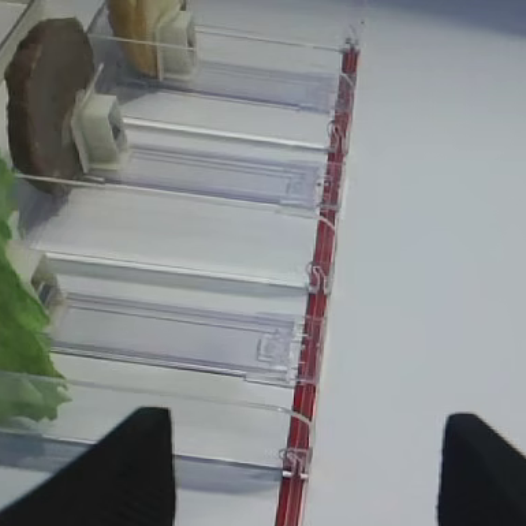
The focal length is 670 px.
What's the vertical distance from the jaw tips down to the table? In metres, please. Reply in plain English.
The fingertips are 0.169 meters off the table.
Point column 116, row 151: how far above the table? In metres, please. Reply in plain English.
Measured up from the table, point column 116, row 151 is at 0.018 meters.
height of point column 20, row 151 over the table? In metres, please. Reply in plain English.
Point column 20, row 151 is 0.054 meters above the table.
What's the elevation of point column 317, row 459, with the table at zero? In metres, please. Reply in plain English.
Point column 317, row 459 is 0.000 meters above the table.
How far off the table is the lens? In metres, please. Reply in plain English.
The lens's height over the table is 0.282 meters.
